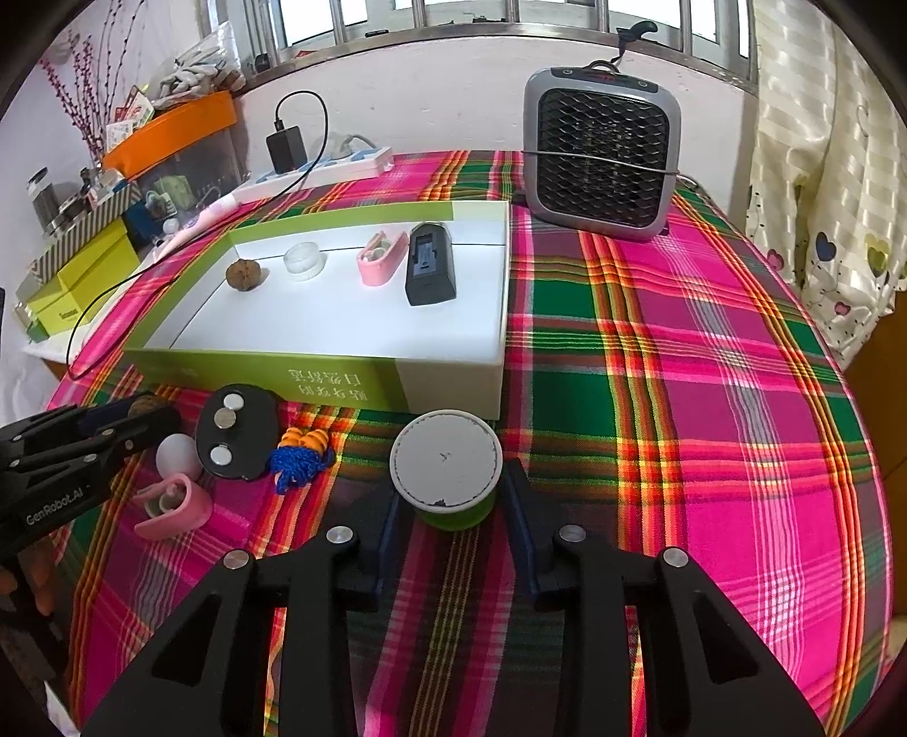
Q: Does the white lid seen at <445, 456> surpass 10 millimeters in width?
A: yes
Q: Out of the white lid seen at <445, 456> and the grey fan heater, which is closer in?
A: That's the white lid.
